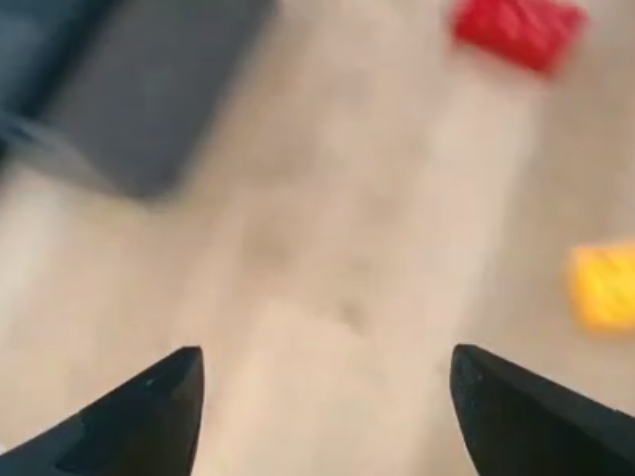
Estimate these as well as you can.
### Reading the objects left to right like words in a sentence, does the yellow block at (624, 287) come before or after the small red block at (524, 26)?
after

### Would a coin placed midway between the yellow block at (624, 287) and the small red block at (524, 26) be on the left of the small red block at (524, 26) in the photo?
no

